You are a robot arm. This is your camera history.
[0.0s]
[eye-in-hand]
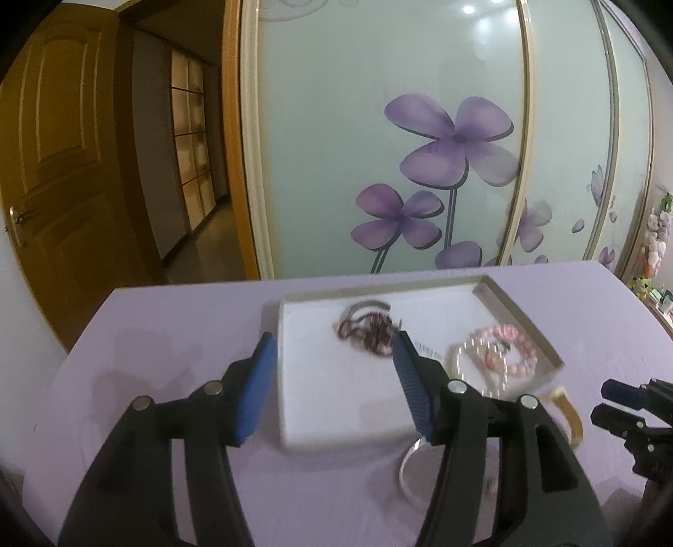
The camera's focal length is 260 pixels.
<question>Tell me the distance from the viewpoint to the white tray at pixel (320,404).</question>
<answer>about 0.213 metres</answer>
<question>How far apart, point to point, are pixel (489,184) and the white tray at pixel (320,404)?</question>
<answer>about 0.778 metres</answer>
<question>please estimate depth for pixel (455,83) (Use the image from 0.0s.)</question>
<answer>about 0.495 metres</answer>
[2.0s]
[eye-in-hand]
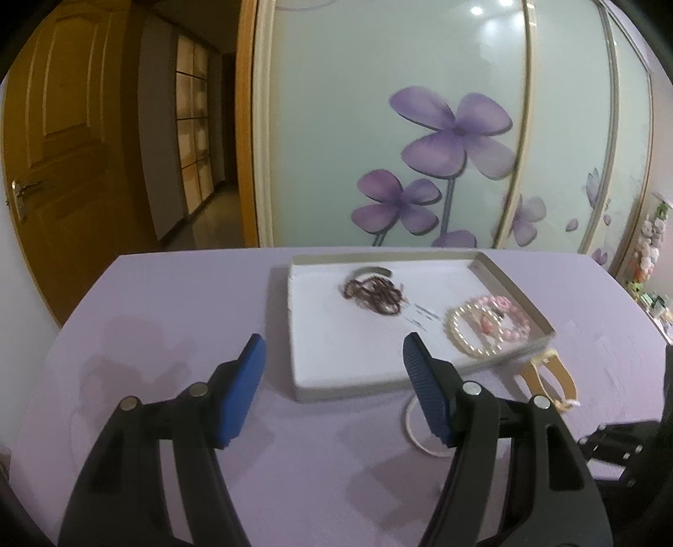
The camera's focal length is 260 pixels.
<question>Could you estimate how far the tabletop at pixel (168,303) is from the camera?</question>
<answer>about 0.276 metres</answer>
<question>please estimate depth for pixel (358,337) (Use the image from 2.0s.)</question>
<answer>about 0.254 metres</answer>
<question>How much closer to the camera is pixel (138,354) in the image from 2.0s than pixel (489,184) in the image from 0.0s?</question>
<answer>0.460 metres</answer>
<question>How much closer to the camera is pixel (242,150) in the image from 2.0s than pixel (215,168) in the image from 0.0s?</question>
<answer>2.425 metres</answer>
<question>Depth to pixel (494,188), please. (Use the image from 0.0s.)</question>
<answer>about 0.675 metres</answer>
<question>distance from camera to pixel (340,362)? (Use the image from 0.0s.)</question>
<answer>about 0.254 metres</answer>
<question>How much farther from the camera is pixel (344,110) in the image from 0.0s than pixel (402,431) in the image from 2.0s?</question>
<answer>0.360 metres</answer>
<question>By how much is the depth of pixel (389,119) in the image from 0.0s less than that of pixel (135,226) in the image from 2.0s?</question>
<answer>0.692 metres</answer>
